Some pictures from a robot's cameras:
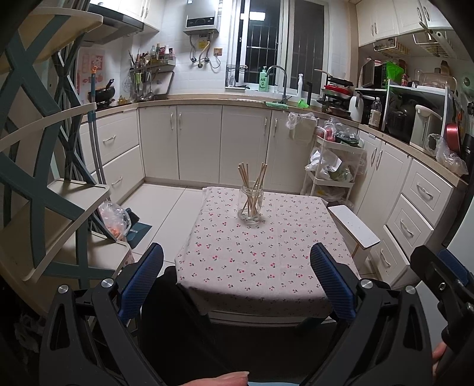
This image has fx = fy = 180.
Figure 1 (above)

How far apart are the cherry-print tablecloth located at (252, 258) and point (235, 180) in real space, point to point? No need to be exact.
114cm

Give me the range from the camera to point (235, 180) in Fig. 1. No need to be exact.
160cm

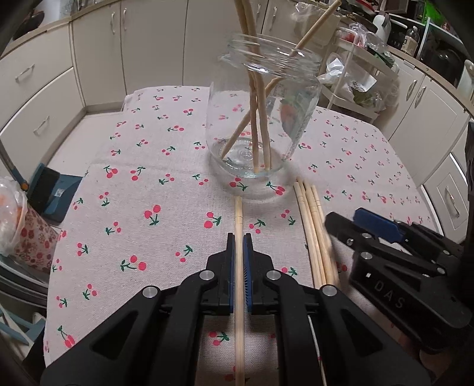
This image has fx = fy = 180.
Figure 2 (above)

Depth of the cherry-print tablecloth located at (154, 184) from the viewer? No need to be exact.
15cm

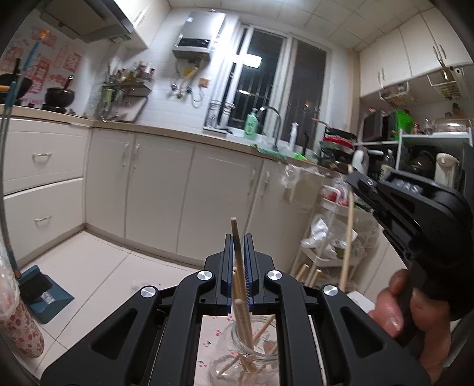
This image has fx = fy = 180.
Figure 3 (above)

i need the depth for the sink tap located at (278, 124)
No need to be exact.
147cm

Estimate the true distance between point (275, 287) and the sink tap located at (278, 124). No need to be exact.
157cm

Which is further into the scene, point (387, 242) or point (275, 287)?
point (387, 242)

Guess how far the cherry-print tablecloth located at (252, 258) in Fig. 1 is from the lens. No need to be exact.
50cm

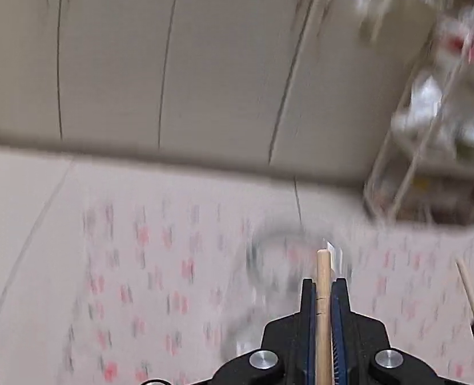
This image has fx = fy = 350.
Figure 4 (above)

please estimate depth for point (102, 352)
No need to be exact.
26cm

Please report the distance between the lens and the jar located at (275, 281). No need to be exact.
35cm

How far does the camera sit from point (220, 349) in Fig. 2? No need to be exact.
9cm

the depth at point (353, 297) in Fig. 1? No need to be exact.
6cm

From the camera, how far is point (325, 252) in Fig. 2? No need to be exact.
12cm

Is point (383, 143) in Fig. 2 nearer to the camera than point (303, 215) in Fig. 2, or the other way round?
point (303, 215) in Fig. 2

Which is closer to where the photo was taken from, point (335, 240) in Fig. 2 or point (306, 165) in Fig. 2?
point (335, 240) in Fig. 2

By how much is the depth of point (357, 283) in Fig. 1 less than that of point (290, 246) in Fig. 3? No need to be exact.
98cm

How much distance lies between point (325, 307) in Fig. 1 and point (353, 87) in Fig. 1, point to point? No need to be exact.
206cm

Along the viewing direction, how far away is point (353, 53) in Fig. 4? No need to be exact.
93cm

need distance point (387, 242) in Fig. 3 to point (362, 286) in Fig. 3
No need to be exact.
32cm

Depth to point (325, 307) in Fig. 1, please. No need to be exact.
39cm

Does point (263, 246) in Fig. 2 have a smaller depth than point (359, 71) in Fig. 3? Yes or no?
yes

